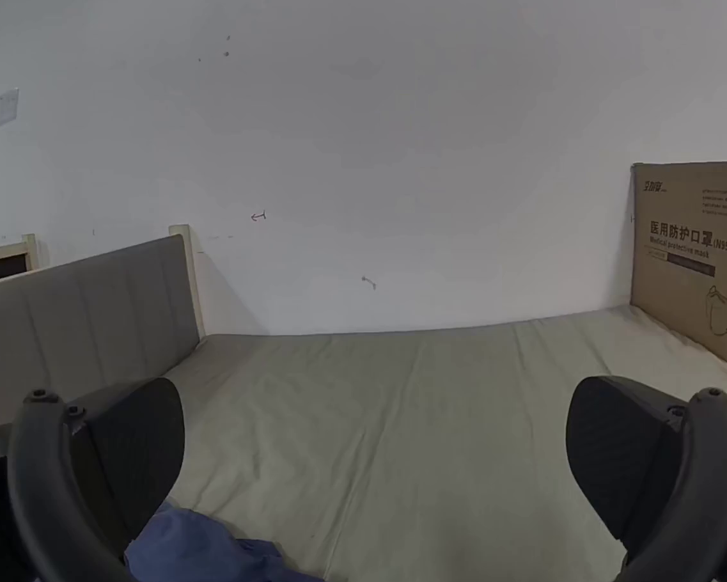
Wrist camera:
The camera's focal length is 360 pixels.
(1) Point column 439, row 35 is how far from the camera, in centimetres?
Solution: ~87.0cm
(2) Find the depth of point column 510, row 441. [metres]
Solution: ~0.591m
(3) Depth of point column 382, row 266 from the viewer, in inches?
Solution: ~42.9in
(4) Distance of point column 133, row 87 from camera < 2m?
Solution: Yes
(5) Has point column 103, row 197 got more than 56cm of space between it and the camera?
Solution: Yes
